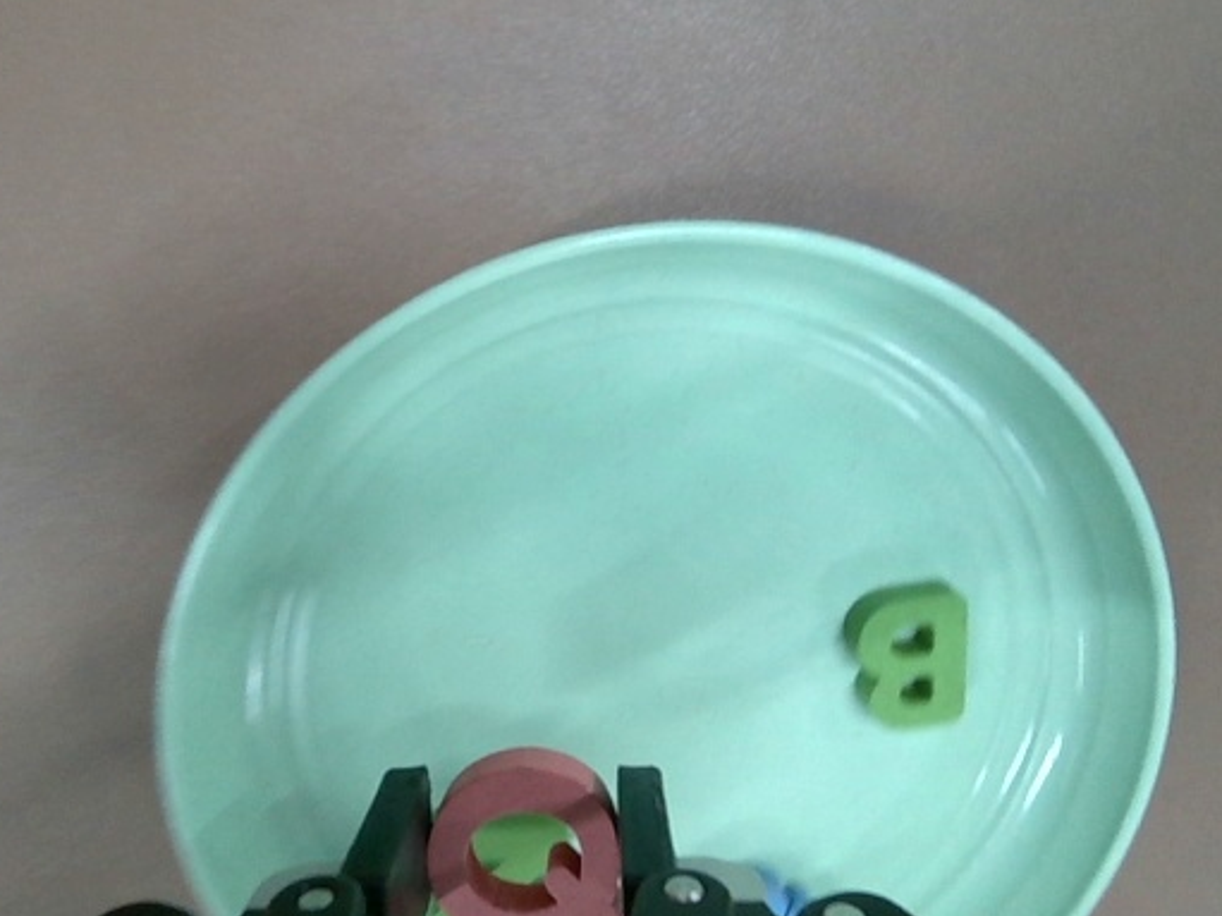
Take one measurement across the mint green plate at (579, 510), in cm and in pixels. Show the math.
True size ≈ 18.3 cm
Edge pixels: (192, 548), (1171, 627)
Apparent size = √((1171 − 192)² + (627 − 548)²) = 982 px
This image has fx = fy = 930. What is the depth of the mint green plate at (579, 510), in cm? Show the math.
Distance from the camera = focal length × true size ÷ apparent size = 930 × 18.3 ÷ 982 = 17.3 cm
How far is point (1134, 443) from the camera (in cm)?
19.7
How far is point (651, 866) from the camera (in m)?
0.12
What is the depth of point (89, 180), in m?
0.17
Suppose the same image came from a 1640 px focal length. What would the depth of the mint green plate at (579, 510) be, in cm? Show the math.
Distance from the camera = focal length × true size ÷ apparent size = 1640 × 18.3 ÷ 982 = 30.6 cm
